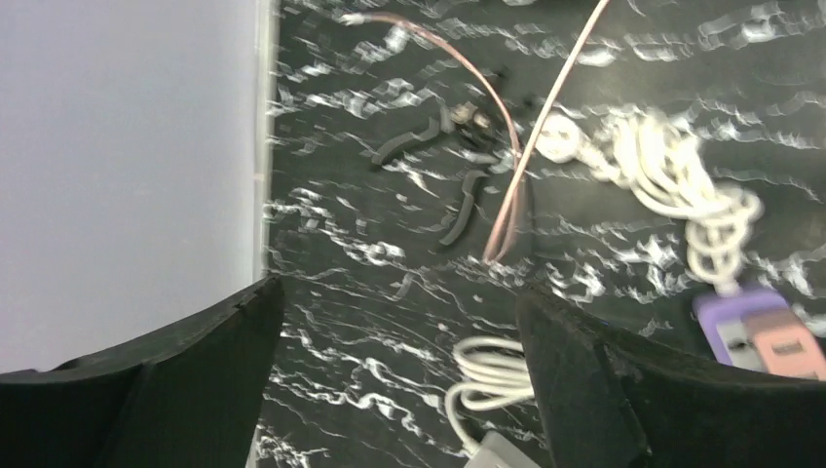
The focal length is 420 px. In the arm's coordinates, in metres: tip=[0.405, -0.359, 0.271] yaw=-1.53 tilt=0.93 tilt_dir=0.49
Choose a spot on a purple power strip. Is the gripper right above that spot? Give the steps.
Purple power strip: pixel (721, 311)
Going straight down, the gripper lands at: (544, 241)
Gap right in the image: about 0.123 m
Gap up in the image: about -0.039 m
Image right, in the arm's axes = (cos(yaw), sin(yaw)) = (cos(-1.53), sin(-1.53)) = (0.041, -0.999)
Image up, in the arm's axes = (-sin(yaw), cos(yaw)) = (0.999, 0.041)
Move = gap right * image right + gap up * image up = 0.123 * (0.041, -0.999) + (-0.039) * (0.999, 0.041) = (-0.034, -0.124) m
Goal = tip + move = (0.405, -0.359) + (-0.034, -0.124) = (0.371, -0.483) m
Distance to move = sqrt((-0.034)^2 + (-0.124)^2) = 0.129 m
Lined up (within 0.02 m)? 0.129 >= 0.02, so no
